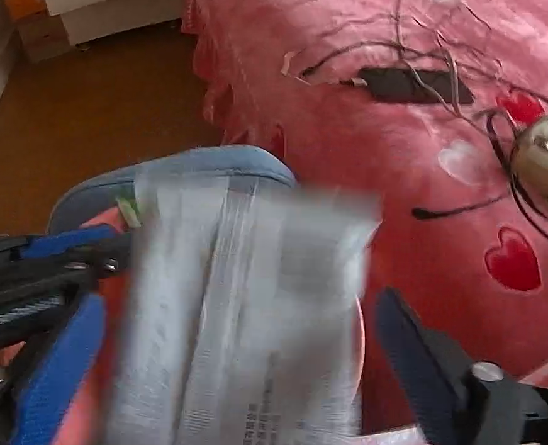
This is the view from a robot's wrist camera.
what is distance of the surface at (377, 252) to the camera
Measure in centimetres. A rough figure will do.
Roughly 31 cm.
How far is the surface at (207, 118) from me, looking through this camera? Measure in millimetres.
Roughly 798 mm.
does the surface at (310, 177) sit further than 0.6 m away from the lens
No.
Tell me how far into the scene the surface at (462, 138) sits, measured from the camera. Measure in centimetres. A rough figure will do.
Roughly 35 cm.
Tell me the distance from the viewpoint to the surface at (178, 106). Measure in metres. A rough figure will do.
Roughly 1.14 m.
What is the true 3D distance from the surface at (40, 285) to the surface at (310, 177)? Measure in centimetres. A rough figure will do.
Roughly 31 cm.
